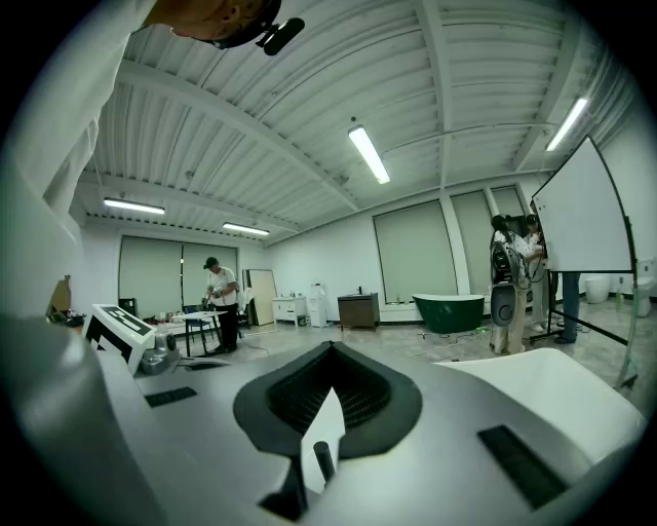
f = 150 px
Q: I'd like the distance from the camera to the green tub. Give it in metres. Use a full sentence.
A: The depth of the green tub is 3.08 meters.
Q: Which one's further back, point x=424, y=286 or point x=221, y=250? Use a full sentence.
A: Measured from the camera, the farther of point x=424, y=286 and point x=221, y=250 is point x=221, y=250.
